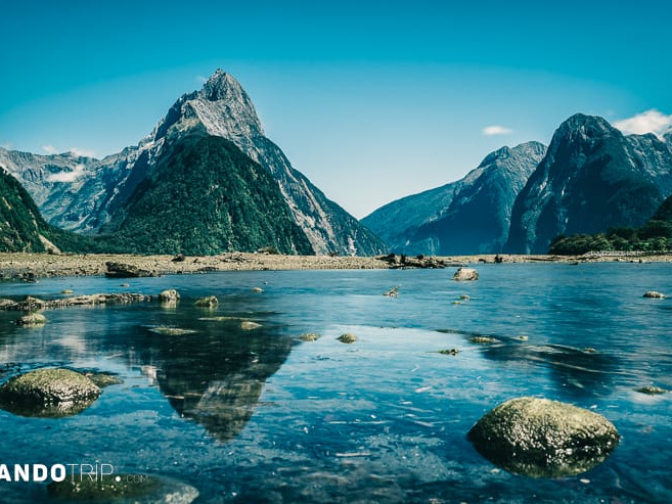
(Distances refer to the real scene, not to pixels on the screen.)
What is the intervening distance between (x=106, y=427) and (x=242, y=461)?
15.0ft

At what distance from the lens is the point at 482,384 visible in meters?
19.8

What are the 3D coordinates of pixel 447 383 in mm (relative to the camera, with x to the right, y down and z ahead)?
(3942, 4671, 20032)

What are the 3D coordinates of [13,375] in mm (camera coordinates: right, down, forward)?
(-11651, 4481, 20415)

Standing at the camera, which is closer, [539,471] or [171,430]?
[539,471]

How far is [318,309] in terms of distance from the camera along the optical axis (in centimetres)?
4743

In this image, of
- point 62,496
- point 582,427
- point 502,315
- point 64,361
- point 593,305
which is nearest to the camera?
point 62,496

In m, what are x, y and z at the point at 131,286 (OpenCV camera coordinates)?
(-25.23, 4.31, 69.70)

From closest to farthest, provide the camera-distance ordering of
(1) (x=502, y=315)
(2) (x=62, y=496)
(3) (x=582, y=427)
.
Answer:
(2) (x=62, y=496)
(3) (x=582, y=427)
(1) (x=502, y=315)

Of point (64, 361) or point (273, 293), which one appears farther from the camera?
point (273, 293)

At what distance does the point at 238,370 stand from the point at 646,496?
14551mm

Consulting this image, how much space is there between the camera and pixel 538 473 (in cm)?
1218

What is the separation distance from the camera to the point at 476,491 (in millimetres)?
11230

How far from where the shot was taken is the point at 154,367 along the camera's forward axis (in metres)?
22.4

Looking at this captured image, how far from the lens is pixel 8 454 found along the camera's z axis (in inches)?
508

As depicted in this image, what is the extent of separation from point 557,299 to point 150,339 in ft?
137

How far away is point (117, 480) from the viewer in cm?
1149

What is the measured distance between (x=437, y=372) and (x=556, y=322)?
19.4 m

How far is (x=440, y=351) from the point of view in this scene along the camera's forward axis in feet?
87.1

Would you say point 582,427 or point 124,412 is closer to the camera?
point 582,427

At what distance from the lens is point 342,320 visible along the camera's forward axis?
39.5m

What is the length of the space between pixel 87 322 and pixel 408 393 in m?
25.4

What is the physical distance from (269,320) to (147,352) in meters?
13.4
